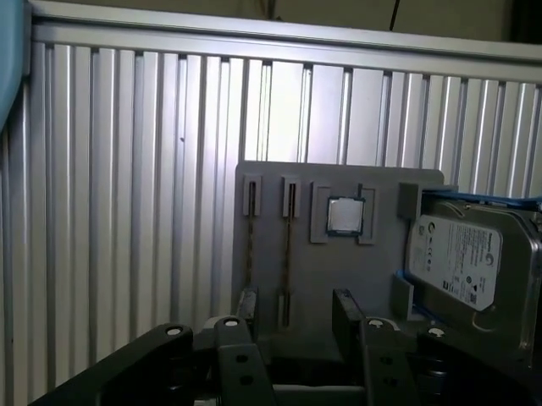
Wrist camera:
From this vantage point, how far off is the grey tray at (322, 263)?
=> 0.328 metres
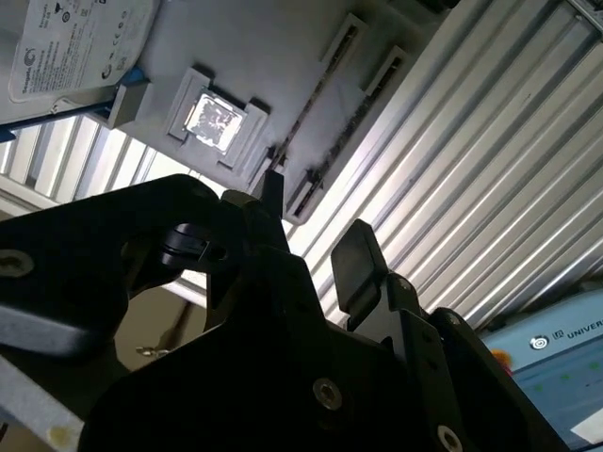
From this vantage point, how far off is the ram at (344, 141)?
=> 0.289 metres
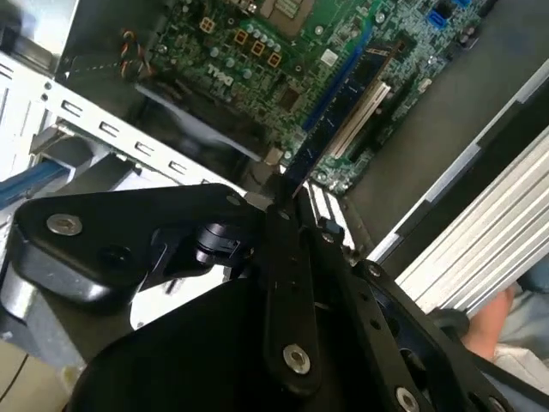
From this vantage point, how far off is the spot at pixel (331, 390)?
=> 0.066 metres
